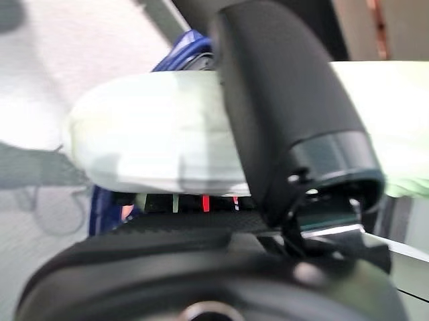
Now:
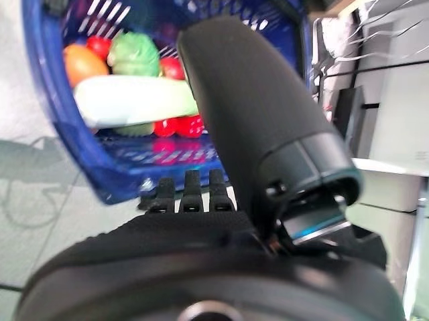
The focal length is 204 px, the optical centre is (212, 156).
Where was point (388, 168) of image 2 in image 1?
[427, 258]
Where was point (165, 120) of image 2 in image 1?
hidden
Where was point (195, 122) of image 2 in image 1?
hidden
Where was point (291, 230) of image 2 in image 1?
moved
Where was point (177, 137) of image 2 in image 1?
hidden
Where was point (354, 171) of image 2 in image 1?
on the gripper
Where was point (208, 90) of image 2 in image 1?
on the gripper
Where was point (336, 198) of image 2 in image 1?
on the gripper
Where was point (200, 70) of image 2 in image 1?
on the gripper
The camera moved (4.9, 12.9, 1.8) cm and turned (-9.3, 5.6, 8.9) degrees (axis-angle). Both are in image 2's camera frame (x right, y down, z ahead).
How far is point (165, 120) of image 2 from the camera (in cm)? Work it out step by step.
In image 1: hidden, so can't triangulate
Estimated depth: about 47.9 cm
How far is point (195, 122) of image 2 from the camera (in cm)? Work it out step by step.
In image 1: hidden, so can't triangulate
Estimated depth: about 49.5 cm
